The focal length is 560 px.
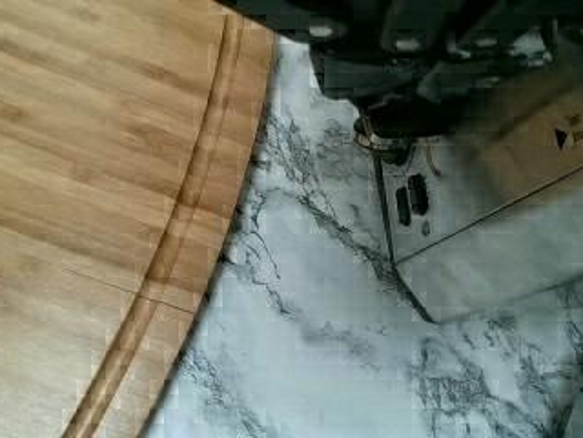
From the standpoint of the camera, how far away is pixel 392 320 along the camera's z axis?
27.2cm

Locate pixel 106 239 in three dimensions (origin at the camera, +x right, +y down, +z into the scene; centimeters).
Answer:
(-7.9, 0.9, 24.0)

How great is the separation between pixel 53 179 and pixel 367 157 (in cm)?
15.2

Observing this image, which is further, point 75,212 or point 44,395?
point 75,212

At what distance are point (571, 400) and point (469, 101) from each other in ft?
0.58

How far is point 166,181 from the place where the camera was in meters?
0.25

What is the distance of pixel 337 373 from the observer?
0.854 feet

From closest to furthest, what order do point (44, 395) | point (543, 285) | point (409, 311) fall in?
point (543, 285) → point (44, 395) → point (409, 311)

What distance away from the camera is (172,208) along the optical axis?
0.816 feet

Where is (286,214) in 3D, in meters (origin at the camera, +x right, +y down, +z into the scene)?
(-0.002, -0.002, 0.276)

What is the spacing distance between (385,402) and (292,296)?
64mm

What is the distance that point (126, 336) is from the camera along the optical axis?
0.23 metres

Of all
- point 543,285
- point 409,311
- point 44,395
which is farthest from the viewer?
point 409,311

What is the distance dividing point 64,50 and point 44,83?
0.02 meters

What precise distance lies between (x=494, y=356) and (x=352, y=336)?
7.2cm

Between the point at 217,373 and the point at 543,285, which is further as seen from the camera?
the point at 217,373

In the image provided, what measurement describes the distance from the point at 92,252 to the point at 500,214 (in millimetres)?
162

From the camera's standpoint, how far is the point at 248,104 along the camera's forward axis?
0.879 ft

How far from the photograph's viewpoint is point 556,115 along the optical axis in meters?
0.14

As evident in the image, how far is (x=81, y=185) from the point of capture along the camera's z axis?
0.24 meters

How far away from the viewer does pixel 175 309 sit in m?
0.24

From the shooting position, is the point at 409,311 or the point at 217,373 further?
the point at 409,311

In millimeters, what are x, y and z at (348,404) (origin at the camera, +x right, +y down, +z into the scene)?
(26, 84, 258)
